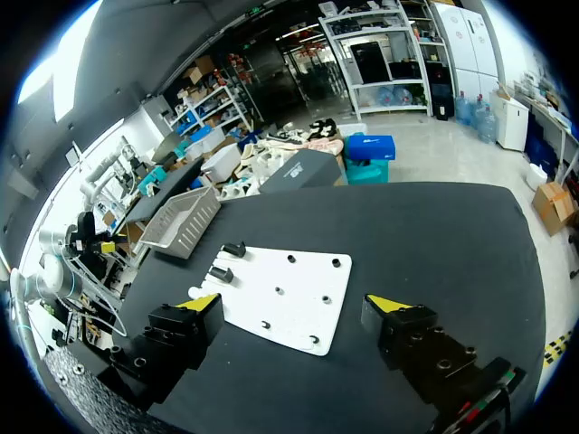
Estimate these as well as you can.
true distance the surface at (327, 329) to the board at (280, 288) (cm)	10.0
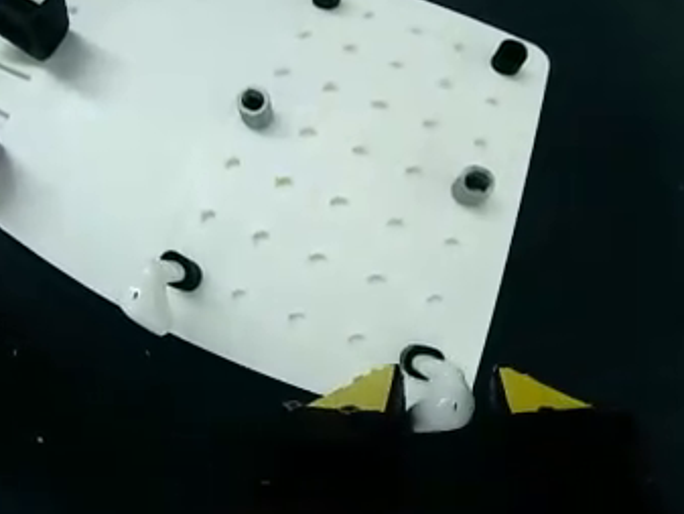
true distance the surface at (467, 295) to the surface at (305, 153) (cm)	7.4
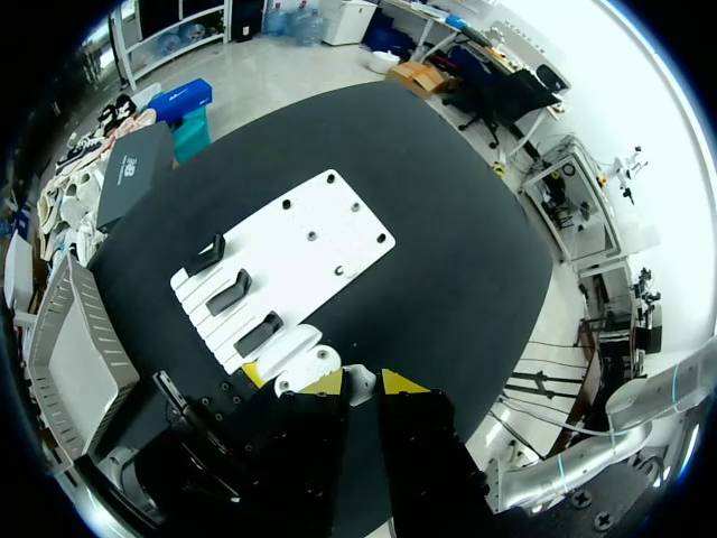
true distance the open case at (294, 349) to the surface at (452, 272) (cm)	31.8
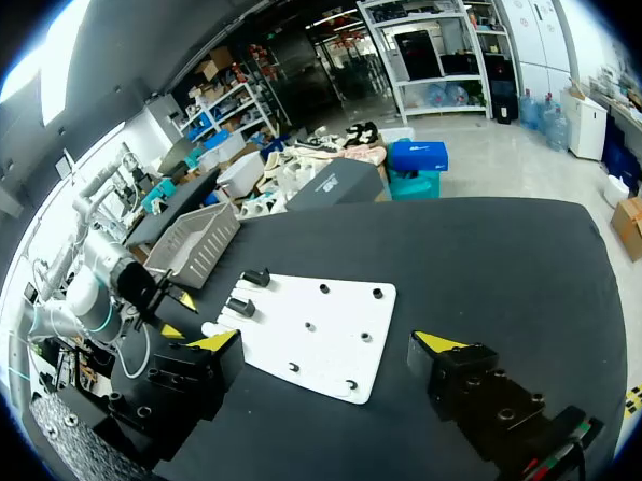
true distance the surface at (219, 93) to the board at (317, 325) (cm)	413.9
